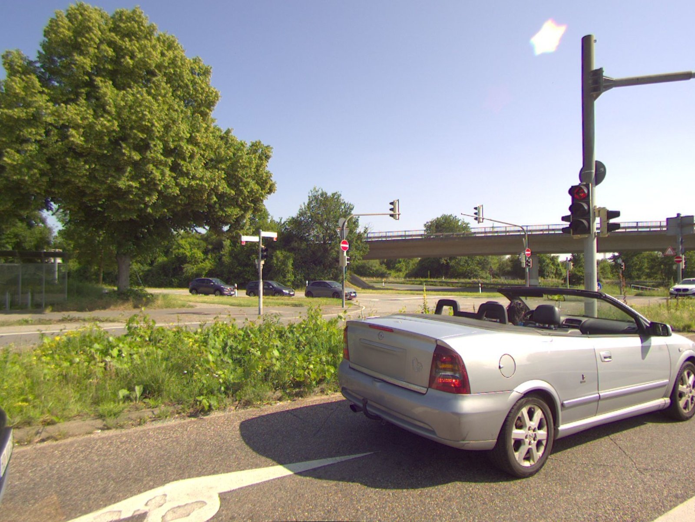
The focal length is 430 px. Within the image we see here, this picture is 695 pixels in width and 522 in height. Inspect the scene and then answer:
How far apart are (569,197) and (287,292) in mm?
24781

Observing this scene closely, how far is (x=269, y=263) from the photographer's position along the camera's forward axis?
49623mm

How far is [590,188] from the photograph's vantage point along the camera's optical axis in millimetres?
10226

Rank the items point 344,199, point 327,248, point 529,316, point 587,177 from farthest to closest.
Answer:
point 327,248
point 344,199
point 587,177
point 529,316

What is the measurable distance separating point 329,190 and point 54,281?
33.5 metres

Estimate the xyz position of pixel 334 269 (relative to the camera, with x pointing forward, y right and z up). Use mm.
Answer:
(51823, -1623, -1026)

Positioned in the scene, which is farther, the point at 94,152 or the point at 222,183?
the point at 222,183

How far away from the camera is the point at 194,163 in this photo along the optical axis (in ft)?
62.8

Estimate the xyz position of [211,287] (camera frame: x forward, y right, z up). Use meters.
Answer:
(37.22, -12.11, -2.26)

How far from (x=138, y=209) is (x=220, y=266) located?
104ft

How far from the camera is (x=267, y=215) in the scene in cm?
5517

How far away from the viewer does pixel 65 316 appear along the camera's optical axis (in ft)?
51.5

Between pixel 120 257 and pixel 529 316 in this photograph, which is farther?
pixel 120 257

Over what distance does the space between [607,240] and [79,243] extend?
193 ft

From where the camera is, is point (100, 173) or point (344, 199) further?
point (344, 199)

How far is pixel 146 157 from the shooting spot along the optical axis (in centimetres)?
1710

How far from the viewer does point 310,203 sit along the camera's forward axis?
164 ft

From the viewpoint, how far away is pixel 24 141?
1720 cm

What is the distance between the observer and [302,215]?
49.7 meters

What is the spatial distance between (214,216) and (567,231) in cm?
1839

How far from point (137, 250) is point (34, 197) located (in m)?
5.61

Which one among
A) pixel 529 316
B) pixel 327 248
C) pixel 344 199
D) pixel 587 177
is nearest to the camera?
pixel 529 316

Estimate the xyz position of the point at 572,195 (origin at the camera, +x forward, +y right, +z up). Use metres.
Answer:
(10.15, 5.13, 1.44)
